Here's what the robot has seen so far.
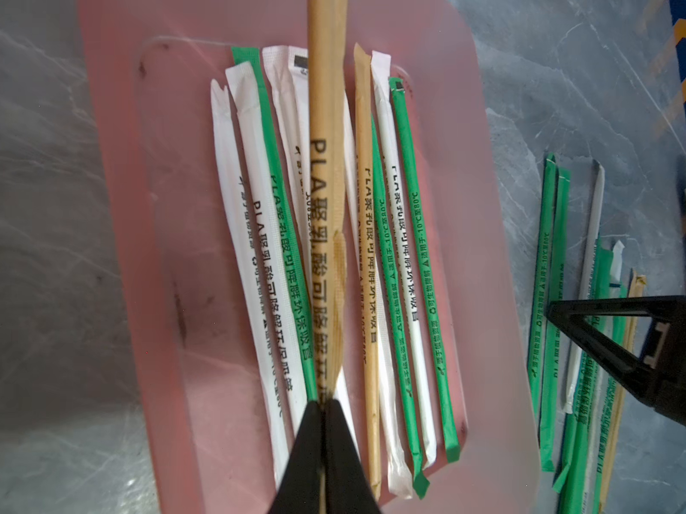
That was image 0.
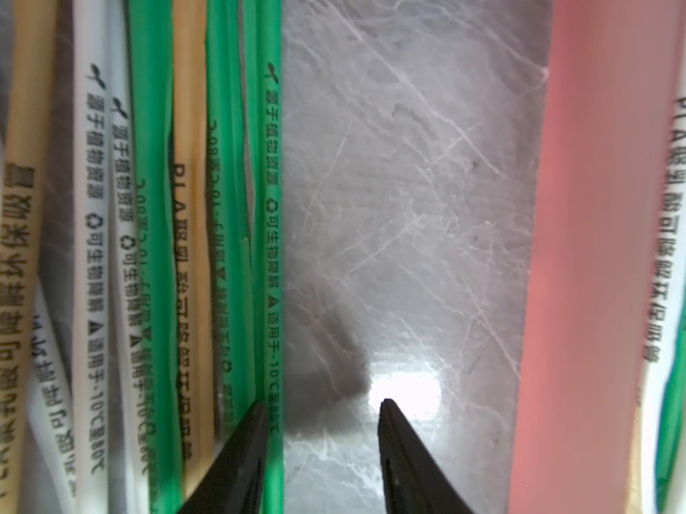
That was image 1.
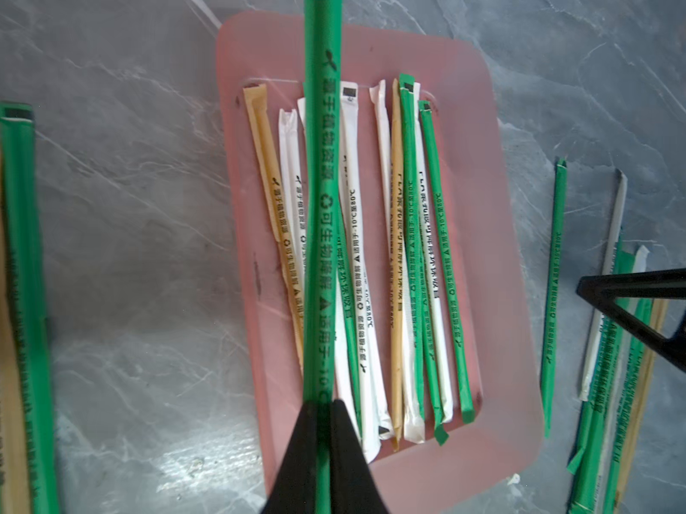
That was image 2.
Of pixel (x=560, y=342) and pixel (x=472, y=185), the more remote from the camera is pixel (x=560, y=342).
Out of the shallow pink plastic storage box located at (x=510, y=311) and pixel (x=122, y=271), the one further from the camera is the shallow pink plastic storage box located at (x=510, y=311).
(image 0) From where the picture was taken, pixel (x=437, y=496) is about 18.1 cm away.
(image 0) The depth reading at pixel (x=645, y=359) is 20.5 cm.
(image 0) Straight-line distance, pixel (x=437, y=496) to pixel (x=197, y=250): 19.4 cm.
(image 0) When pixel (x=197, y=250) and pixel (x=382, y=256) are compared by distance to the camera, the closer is pixel (x=197, y=250).
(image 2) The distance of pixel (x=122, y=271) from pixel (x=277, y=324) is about 9.1 cm.
